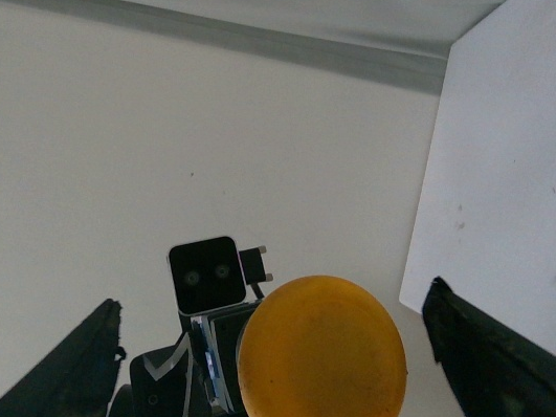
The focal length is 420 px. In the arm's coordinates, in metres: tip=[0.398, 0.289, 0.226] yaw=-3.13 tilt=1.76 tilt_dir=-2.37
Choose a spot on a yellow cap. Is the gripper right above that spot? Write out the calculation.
Yellow cap: pixel (320, 365)
Where the gripper would land: (261, 303)
Offset right in the picture: about -0.010 m (as if seen from straight overhead; perspective puts the point's pixel right of the landing spot)
Offset up in the picture: about -0.009 m
Picture right, in the arm's axes = (cos(yaw), sin(yaw)) = (cos(-3.13), sin(-3.13)) = (-1.000, -0.012)
Picture up, in the arm's axes = (-sin(yaw), cos(yaw)) = (0.012, -1.000)
Move = offset right * picture right + offset up * picture up = -0.010 * (-1.000, -0.012) + (-0.009) * (0.012, -1.000) = (0.010, 0.009) m
New position = tip + move = (0.398, 0.289) + (0.010, 0.009) = (0.408, 0.298) m
Length of the move = sqrt(0.010^2 + 0.009^2) = 0.013 m
Lined up (within 0.02 m)? 0.013 < 0.02, so yes
